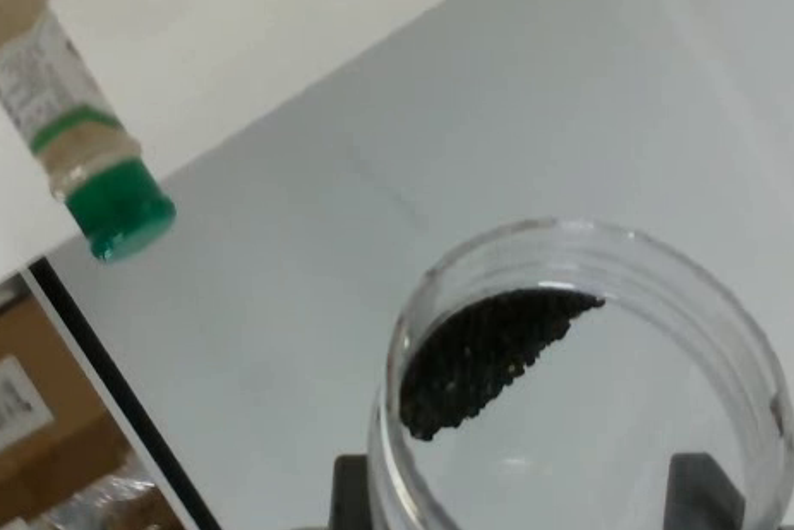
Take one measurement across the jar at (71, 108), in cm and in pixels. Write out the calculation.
True span: about 3.2 cm
Edge pixels: (24, 138), (100, 91)
Span in pixels = sqrt((100 - 24)^2 + (138 - 91)^2) = 89 px
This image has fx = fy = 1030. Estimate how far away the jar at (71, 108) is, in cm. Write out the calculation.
Distance = focal length * true span / span in pixels = 1030 * 3.2 / 89 = 37.0 cm
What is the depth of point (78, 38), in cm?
46.1
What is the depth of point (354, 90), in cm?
94.6
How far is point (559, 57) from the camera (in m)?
0.928
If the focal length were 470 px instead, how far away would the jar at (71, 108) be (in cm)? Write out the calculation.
Distance = focal length * true span / span in pixels = 470 * 3.2 / 89 = 16.9 cm
